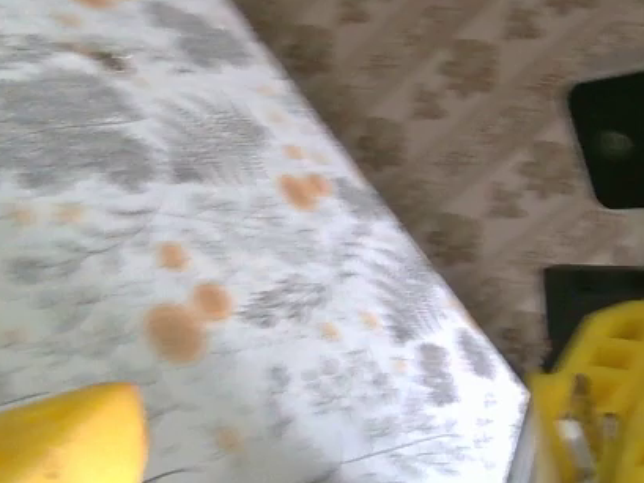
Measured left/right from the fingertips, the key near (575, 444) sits 34mm right.
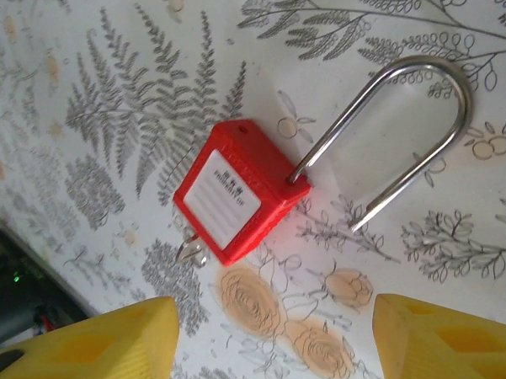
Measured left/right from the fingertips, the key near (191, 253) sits 44mm left.
